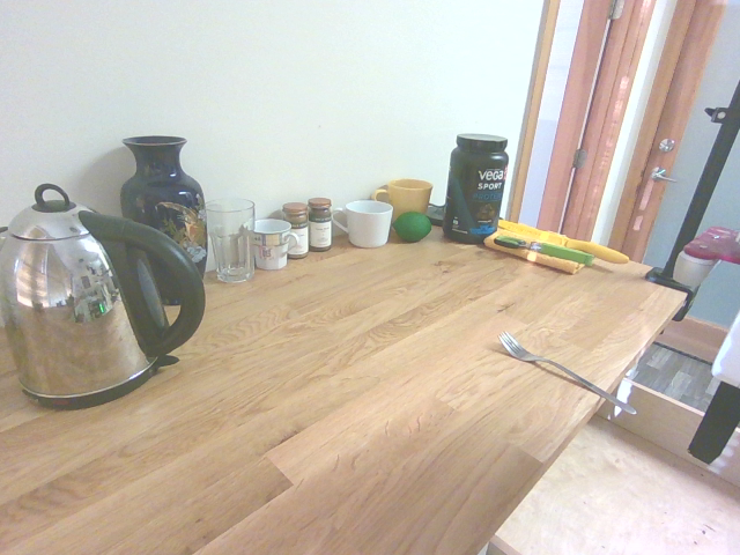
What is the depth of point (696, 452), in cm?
38.5
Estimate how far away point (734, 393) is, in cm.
34.4
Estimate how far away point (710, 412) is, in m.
0.363
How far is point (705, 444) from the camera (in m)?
0.376
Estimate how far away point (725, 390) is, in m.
0.348
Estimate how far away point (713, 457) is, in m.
0.375
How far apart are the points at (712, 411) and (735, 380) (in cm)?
6.8
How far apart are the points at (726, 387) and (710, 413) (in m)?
0.030
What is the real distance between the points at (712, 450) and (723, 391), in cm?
6.1
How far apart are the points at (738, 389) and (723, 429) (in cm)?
4.3
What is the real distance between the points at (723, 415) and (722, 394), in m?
0.019
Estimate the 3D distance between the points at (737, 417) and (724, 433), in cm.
1.9
